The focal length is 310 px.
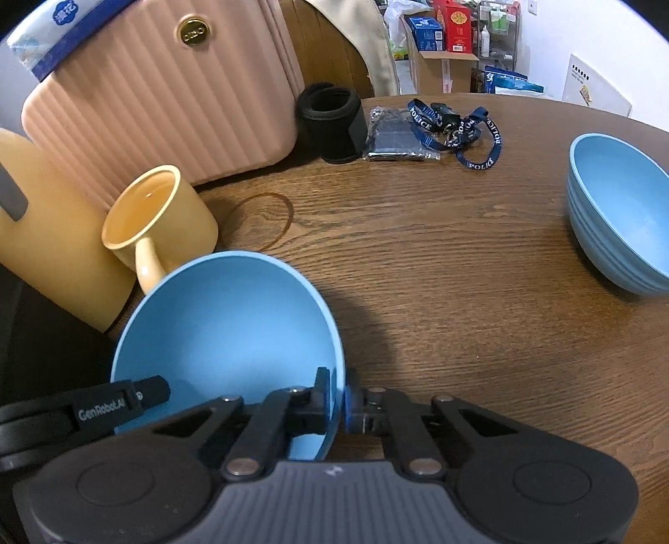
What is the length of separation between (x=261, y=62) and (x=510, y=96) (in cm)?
32.7

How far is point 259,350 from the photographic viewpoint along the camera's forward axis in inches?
7.39

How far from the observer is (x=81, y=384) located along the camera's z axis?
193mm

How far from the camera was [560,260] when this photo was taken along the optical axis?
199mm

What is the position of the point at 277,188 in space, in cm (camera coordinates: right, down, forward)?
(-5.9, -11.1, 29.0)

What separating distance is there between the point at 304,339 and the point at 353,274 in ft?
0.251

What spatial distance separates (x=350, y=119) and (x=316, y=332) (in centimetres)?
19.6

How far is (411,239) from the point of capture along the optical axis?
233 mm

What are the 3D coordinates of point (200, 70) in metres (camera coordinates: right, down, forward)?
(-0.109, -0.185, 0.180)

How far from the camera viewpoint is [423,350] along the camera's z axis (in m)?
0.196

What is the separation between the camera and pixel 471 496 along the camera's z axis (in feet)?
0.145

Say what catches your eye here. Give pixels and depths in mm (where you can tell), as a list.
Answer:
- tissue pack (50, 37)
- blue bowl (225, 327): 186 mm

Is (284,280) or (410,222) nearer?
(284,280)

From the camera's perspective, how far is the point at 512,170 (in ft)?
0.807

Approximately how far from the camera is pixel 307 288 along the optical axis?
5.40 inches

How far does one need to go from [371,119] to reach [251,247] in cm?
19.7

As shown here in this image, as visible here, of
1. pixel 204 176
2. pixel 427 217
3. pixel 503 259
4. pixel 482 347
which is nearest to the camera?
pixel 482 347

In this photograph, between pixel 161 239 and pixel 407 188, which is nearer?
pixel 161 239
